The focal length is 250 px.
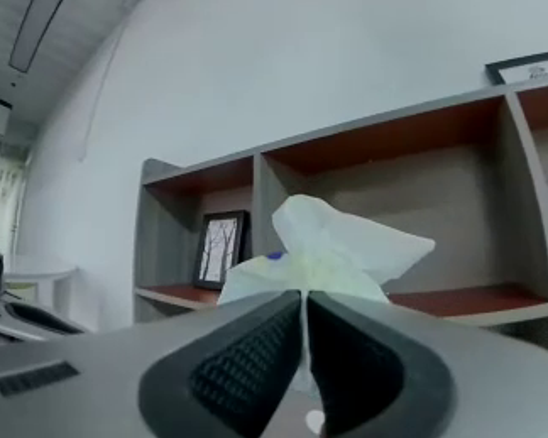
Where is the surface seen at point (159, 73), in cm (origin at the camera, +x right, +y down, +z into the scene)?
(-45.2, -53.3, 84.1)

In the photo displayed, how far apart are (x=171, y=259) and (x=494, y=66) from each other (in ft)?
2.302

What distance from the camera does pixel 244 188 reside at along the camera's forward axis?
51.8cm

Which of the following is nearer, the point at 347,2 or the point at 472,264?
the point at 472,264

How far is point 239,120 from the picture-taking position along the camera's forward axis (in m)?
0.552

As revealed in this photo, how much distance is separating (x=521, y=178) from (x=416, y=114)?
12.8cm

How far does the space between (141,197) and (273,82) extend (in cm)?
37.2

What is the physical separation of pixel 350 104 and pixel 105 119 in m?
1.249

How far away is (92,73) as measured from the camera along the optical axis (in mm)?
1588

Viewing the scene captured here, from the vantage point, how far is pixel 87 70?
1775 mm

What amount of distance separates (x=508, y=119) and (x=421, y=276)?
0.230 meters

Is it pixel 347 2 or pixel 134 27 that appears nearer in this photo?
pixel 347 2

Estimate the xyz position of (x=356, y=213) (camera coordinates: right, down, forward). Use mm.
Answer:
(127, -6, 383)

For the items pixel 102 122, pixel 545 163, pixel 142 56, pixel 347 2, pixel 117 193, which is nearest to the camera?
pixel 545 163

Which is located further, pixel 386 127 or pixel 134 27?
pixel 134 27

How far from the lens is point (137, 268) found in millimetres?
486

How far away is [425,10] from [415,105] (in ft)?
1.028

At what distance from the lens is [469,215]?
288 mm

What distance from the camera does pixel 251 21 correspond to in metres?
0.589

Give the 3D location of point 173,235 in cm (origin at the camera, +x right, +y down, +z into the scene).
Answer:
(-22.2, 4.1, 56.2)

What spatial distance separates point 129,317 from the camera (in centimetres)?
74.5

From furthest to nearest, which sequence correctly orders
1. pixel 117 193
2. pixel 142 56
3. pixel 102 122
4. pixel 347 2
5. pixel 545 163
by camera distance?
pixel 102 122
pixel 142 56
pixel 117 193
pixel 347 2
pixel 545 163

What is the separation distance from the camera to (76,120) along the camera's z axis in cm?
152.1
